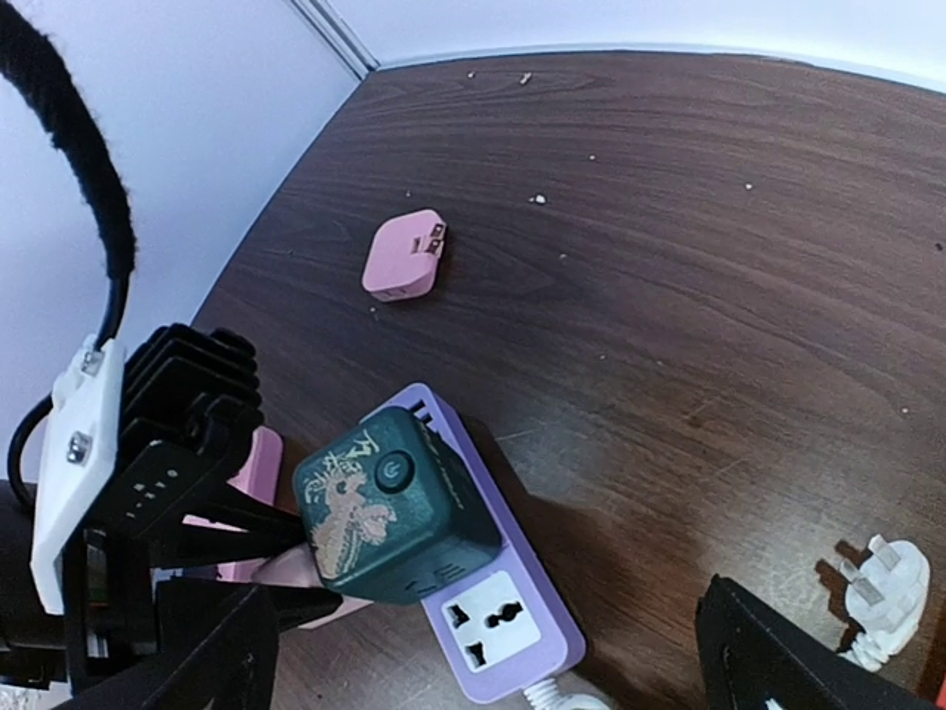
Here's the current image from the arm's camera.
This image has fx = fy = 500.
(1) Would a leftward sideways sweep of the gripper, in the camera's view, be the direction that could clip the pink adapter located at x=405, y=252?
Solution: Yes
(2) Would the camera flash's light be weaker by the time it reached the green cube socket than at the pink adapter?
Solution: No
(3) If a grayscale depth render shows close things white and distant things black, which would be whiter, the pink adapter or the green cube socket?
Solution: The green cube socket
(4) Ranked by vertical place in the image, with rank 1 nearest the top edge, which of the pink adapter or the green cube socket has the higher-numbered rank?
Solution: The green cube socket
